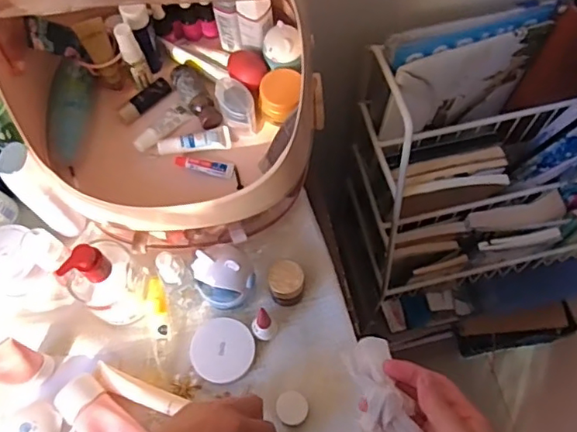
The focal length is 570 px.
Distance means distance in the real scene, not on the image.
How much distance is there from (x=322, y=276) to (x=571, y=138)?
45.6 cm

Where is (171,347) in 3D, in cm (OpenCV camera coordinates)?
(-13.5, 15.2, 65.4)

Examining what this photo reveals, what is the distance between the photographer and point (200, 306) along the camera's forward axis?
676 mm

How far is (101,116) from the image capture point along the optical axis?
64.0 centimetres

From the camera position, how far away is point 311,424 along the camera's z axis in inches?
24.29

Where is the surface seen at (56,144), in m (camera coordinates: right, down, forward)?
(-0.250, -0.077, 0.609)

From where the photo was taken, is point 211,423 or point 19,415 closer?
point 211,423

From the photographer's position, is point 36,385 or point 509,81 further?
point 509,81

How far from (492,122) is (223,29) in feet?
1.54

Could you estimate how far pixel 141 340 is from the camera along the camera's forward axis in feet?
2.13

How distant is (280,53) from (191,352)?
34.4cm

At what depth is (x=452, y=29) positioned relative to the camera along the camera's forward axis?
28.42 inches

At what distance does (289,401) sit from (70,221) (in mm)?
340

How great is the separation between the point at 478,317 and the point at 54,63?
37.66 inches

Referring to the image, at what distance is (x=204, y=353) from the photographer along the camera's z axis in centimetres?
63.7

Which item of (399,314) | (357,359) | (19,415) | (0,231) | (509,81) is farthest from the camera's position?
(399,314)

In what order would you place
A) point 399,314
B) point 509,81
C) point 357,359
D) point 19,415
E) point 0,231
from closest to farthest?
1. point 357,359
2. point 19,415
3. point 0,231
4. point 509,81
5. point 399,314

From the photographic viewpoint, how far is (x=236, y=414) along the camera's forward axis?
0.51 meters

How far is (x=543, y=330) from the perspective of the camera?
128.3 cm

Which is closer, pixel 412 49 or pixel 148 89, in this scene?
pixel 148 89

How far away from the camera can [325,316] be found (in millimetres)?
659

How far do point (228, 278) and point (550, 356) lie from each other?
1081 mm

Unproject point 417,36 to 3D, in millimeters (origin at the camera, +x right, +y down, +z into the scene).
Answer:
(160, -224, 703)
